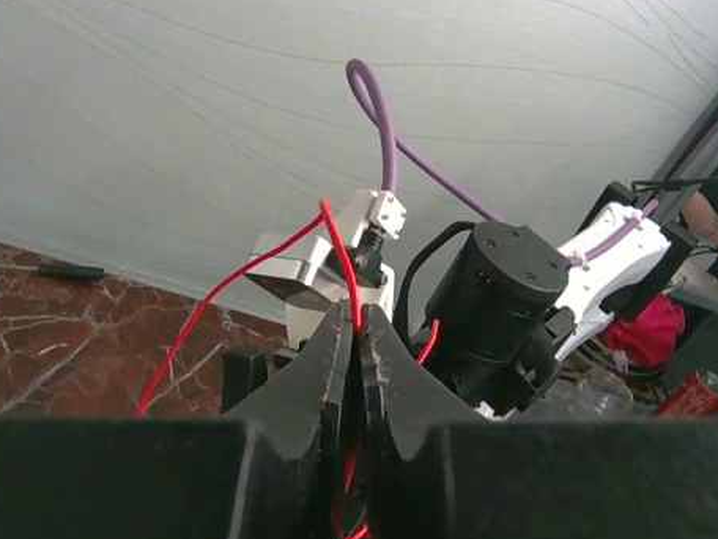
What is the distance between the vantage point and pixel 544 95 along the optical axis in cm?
70.7

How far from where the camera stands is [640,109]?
28.41 inches

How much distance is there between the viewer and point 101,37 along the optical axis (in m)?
0.657

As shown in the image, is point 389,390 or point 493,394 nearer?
point 389,390

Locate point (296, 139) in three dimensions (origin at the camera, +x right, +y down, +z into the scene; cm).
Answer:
(-7.5, -15.7, 73.8)

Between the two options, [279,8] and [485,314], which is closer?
[485,314]

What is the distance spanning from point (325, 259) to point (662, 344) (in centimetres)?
80.7

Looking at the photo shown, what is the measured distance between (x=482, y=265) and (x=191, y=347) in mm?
525

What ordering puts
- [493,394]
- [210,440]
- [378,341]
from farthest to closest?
[493,394] → [378,341] → [210,440]

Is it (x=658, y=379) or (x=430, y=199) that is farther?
(x=658, y=379)

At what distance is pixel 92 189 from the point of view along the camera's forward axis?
2.581 feet

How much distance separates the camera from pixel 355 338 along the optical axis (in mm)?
122

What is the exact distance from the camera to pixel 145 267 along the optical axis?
32.78 inches

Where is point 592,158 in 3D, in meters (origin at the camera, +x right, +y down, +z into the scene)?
(0.293, -0.139, 0.763)

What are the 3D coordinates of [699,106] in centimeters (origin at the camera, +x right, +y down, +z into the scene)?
(40.7, -19.4, 72.1)

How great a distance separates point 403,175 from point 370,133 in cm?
7.3

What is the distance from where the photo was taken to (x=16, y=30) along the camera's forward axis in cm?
65.4

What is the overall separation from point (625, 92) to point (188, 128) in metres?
0.518

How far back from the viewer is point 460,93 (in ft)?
2.307

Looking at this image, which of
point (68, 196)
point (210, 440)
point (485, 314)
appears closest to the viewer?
point (210, 440)

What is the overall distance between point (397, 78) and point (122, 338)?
1.436ft

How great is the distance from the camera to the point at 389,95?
0.703m

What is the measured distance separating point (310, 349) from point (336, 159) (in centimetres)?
66.3
